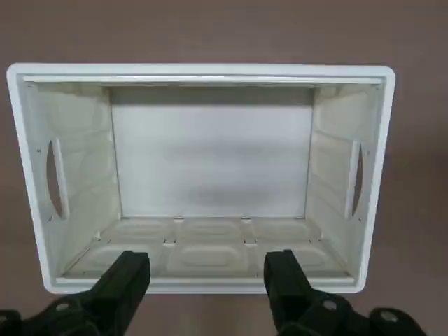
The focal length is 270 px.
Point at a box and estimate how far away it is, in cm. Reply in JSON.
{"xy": [206, 167], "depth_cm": 50.8}
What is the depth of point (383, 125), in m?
0.30
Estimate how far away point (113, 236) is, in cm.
46.0
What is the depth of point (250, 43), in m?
0.49
